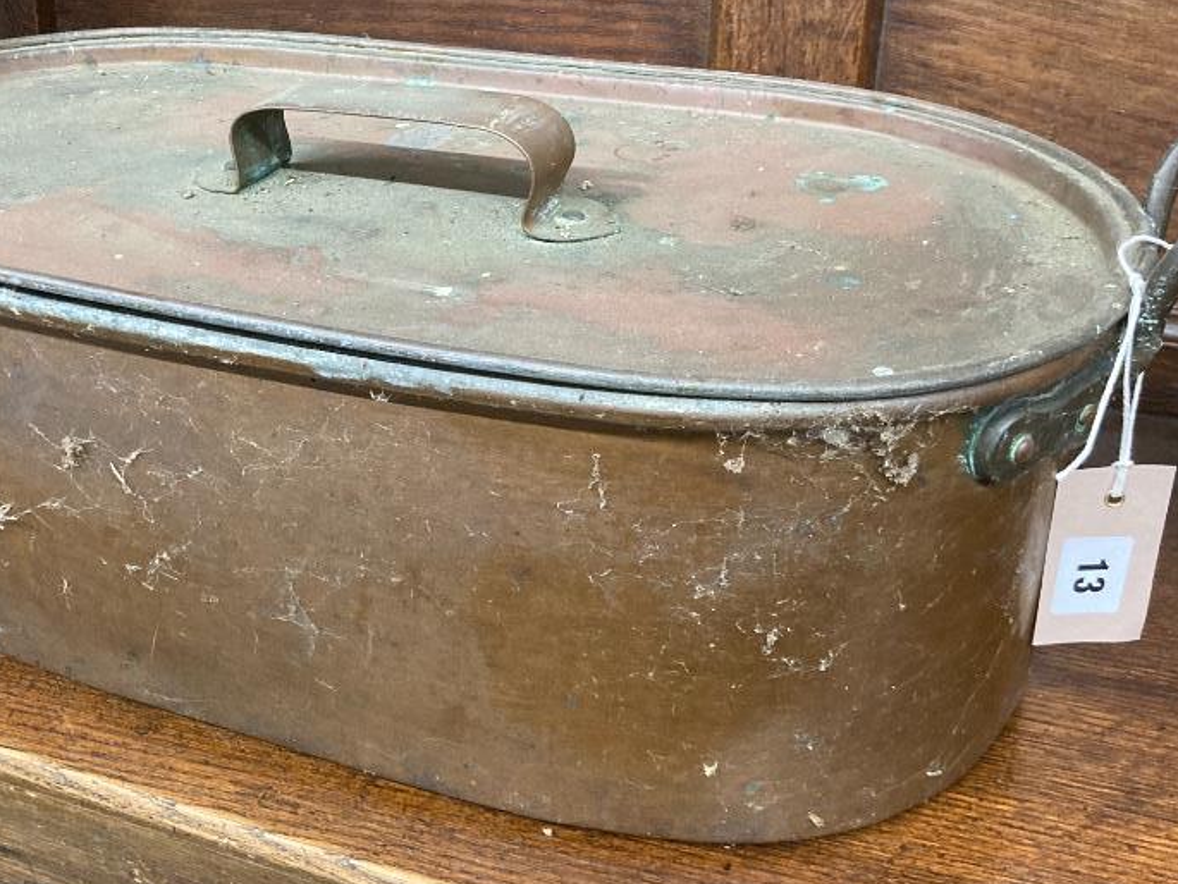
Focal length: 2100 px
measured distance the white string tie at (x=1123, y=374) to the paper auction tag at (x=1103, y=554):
3.2 inches
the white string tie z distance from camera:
27.2 inches
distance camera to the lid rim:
26.0 inches
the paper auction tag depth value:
29.2 inches
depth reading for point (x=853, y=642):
26.8 inches
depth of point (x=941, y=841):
29.0 inches
